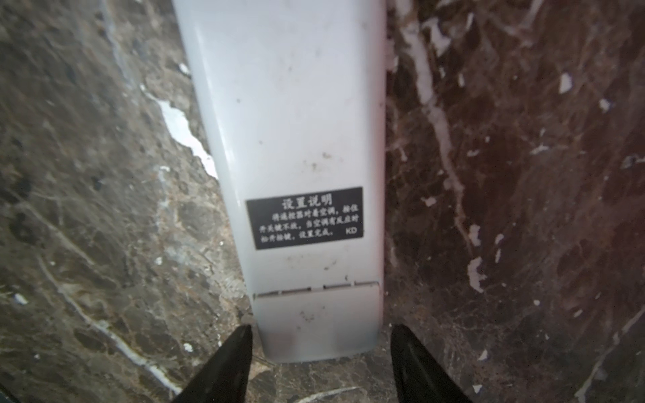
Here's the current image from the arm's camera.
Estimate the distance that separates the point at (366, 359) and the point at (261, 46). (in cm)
I get 14.3 cm.
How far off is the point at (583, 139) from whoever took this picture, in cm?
It's about 9.0 cm away.
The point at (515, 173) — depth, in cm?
Looks like 9.3 cm.
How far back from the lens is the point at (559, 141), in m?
Its depth is about 0.090 m.
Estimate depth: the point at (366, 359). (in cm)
Maybe 12.7 cm.
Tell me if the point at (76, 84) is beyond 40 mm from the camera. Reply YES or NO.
YES
